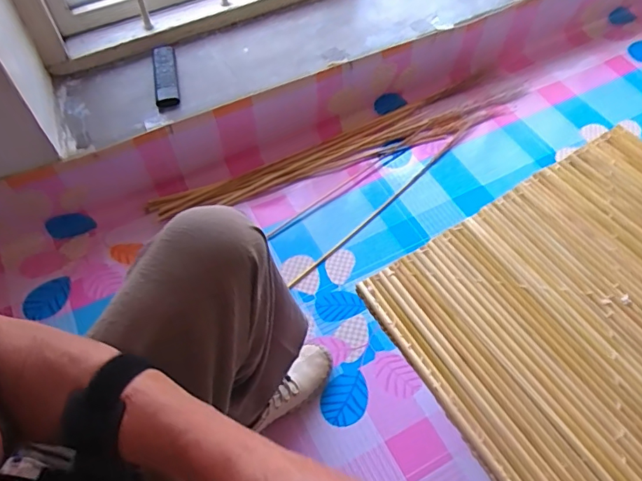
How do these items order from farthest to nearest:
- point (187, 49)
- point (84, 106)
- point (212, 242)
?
point (187, 49) > point (84, 106) > point (212, 242)

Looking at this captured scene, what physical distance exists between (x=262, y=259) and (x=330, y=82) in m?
0.64

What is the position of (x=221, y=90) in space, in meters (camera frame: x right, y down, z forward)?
(-0.190, -0.286, 0.914)

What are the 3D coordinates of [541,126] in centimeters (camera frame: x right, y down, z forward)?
(47.1, -24.3, 104.0)

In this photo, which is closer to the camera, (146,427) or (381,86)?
(146,427)

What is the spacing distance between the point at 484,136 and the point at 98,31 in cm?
82.6

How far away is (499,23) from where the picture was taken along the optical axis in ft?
3.44

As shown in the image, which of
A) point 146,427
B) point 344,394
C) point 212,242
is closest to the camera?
point 146,427

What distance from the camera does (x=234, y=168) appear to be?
3.332 feet

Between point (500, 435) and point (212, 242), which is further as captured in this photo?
point (500, 435)

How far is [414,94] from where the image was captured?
1.08 m

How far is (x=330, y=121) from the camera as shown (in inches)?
41.92

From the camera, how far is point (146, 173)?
0.92 m

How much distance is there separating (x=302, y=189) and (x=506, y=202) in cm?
45.5

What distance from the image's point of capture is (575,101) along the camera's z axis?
3.558 ft

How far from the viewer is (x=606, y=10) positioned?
117.1cm

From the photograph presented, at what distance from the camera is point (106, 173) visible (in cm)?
88.4

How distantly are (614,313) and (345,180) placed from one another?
0.57 m

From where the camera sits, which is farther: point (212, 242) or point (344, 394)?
point (344, 394)

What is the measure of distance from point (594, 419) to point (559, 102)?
816 mm

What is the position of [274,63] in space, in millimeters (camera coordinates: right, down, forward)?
(-92, -352, 954)

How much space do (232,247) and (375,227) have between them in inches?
21.15

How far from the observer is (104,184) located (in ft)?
2.93
